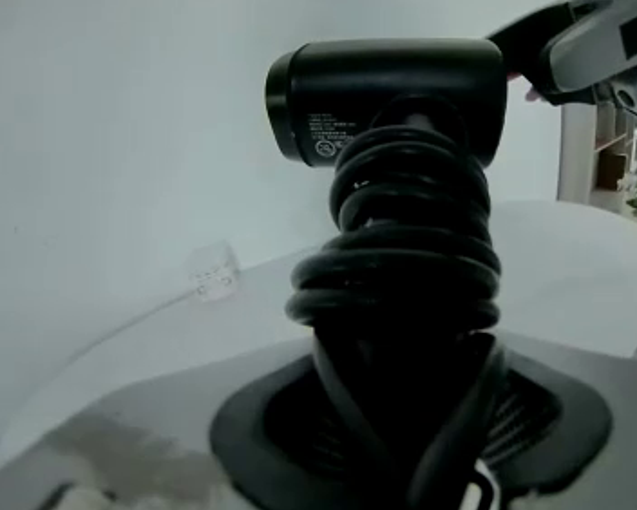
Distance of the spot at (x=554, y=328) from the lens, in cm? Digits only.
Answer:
25.6
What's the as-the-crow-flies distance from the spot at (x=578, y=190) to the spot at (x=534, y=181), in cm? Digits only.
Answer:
29.6
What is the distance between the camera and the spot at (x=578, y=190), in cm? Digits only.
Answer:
74.4
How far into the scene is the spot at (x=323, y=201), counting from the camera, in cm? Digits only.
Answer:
53.1
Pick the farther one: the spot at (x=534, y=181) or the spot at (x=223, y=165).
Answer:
spot at (x=534, y=181)
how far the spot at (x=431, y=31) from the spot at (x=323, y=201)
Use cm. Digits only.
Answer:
44.2
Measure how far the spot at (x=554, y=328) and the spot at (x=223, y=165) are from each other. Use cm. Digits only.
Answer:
53.9
